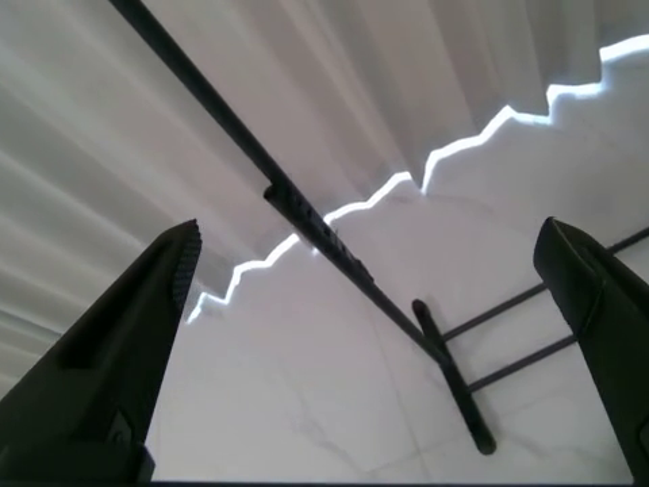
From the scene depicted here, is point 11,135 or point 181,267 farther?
point 11,135

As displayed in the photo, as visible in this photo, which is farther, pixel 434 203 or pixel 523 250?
pixel 434 203

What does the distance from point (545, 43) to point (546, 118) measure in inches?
8.25

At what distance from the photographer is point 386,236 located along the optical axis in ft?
4.505

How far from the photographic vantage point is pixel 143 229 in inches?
52.16

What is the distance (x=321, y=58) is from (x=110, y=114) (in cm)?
53.0

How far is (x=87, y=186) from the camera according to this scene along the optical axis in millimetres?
1168

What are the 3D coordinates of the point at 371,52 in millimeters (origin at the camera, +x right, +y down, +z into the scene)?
(121, -492, 1132)

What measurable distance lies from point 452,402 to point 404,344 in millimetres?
191

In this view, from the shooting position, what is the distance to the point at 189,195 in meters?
1.303

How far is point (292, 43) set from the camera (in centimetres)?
106.4

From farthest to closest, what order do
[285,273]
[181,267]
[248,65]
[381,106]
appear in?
1. [285,273]
2. [381,106]
3. [248,65]
4. [181,267]

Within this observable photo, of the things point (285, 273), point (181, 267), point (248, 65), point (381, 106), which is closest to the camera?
point (181, 267)

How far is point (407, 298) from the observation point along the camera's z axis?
1230 millimetres

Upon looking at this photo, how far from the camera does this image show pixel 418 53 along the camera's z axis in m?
1.165

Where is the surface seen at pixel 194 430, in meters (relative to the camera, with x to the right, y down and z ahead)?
(-0.394, 0.567, 1.331)

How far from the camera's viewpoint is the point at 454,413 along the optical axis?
100.6 cm

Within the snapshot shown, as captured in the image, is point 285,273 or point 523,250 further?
point 285,273

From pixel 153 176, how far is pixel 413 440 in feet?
3.138

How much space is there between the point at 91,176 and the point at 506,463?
1.202 m

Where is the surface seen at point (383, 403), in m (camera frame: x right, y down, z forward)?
(0.148, 0.402, 1.098)

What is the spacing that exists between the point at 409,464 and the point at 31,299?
1.222 metres

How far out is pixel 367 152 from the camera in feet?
4.479
